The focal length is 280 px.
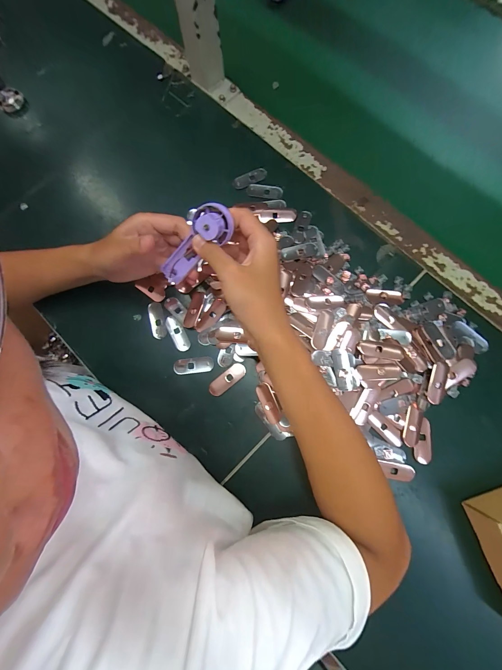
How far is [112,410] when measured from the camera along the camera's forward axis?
30.0 centimetres

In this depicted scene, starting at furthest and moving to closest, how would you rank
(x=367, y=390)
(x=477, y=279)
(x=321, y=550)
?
(x=477, y=279) → (x=367, y=390) → (x=321, y=550)

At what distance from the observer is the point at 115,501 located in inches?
7.83

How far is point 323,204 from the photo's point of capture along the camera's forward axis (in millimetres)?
384

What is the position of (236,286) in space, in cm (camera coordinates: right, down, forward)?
(-1.2, -4.0, 23.5)

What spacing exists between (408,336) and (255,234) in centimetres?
22.1

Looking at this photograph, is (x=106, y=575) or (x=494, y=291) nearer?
(x=106, y=575)

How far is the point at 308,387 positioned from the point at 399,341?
161 mm

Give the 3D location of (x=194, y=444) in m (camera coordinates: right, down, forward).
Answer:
(-0.068, 0.132, 0.339)

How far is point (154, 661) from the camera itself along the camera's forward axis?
12.8 centimetres

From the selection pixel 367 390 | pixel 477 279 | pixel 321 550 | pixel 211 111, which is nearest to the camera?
pixel 321 550

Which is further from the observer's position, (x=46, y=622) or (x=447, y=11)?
(x=447, y=11)

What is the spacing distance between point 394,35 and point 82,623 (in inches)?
36.10

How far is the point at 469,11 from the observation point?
20.13 inches

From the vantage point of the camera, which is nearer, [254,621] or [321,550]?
[254,621]

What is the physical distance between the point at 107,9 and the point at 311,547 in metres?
0.81

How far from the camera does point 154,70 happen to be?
43.5 cm

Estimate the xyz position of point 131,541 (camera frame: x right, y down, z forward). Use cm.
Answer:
(-7.6, 13.1, 17.9)

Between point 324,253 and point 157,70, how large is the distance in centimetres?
39.1

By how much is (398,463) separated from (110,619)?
0.985 ft

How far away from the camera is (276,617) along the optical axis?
170 mm

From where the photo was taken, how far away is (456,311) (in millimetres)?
350

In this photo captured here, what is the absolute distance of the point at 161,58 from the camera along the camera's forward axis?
0.44m
